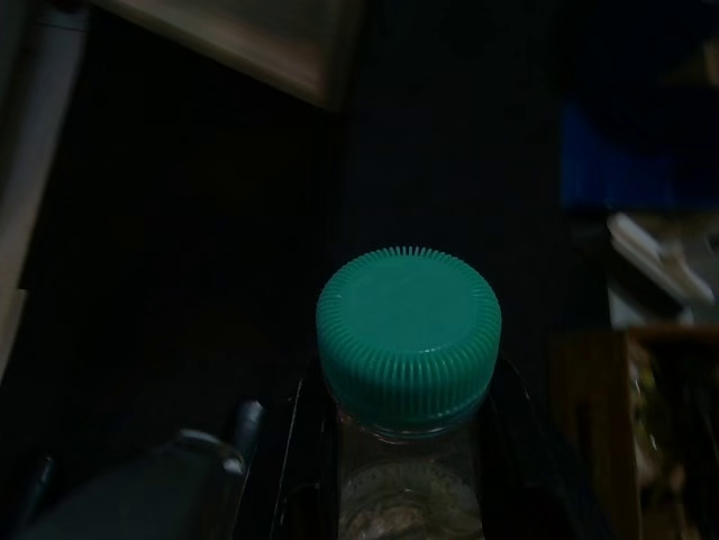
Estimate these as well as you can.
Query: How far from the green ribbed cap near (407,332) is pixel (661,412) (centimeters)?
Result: 59.2 cm
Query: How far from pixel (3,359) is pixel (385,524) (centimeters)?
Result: 65.6 cm
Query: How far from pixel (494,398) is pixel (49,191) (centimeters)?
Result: 71.0 cm
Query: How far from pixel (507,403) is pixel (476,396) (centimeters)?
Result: 1.1 cm
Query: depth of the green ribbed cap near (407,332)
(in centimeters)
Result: 6.6 cm
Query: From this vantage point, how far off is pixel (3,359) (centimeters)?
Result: 56.5 cm
